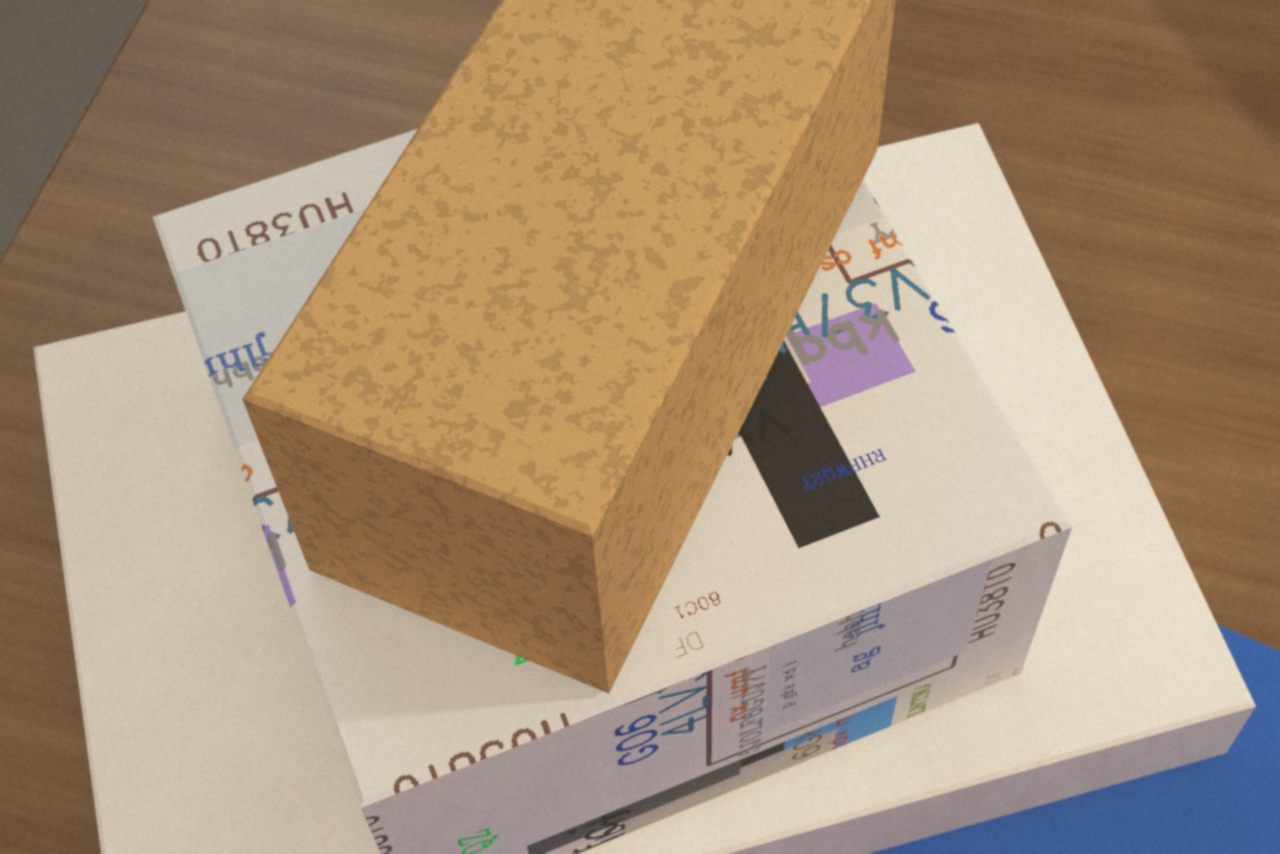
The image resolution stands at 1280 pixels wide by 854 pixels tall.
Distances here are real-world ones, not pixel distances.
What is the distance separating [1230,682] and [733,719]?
0.088m

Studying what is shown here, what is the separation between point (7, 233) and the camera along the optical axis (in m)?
1.533

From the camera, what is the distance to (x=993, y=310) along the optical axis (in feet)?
1.141

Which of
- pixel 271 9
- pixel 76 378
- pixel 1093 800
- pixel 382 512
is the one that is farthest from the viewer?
pixel 271 9

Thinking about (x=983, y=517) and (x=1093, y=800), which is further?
(x=1093, y=800)

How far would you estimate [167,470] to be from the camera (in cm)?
33.6

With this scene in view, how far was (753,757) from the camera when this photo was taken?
0.293 metres

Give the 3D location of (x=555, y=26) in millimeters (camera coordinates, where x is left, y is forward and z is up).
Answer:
(11, 254, 53)

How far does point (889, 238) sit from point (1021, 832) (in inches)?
4.07

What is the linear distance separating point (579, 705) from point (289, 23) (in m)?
0.219

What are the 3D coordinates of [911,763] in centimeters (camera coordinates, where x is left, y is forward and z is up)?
(-4.3, 30.4, -5.3)

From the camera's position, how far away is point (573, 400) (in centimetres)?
22.4

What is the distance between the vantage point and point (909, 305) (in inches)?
11.27

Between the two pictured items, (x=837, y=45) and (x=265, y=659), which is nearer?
(x=837, y=45)

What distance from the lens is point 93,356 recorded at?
348mm

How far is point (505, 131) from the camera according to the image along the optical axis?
245 millimetres

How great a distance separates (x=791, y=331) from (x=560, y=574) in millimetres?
71

